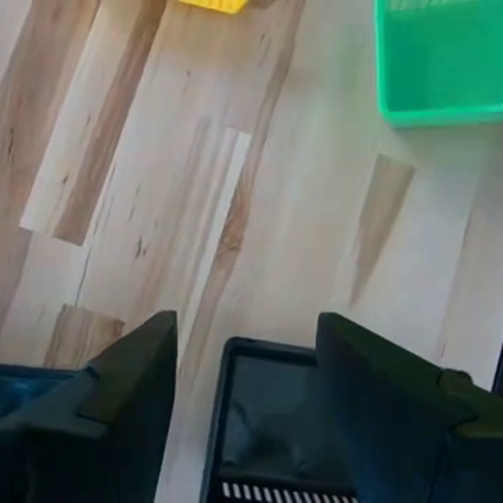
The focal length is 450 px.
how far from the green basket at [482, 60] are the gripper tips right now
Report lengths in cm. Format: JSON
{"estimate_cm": 35.9}

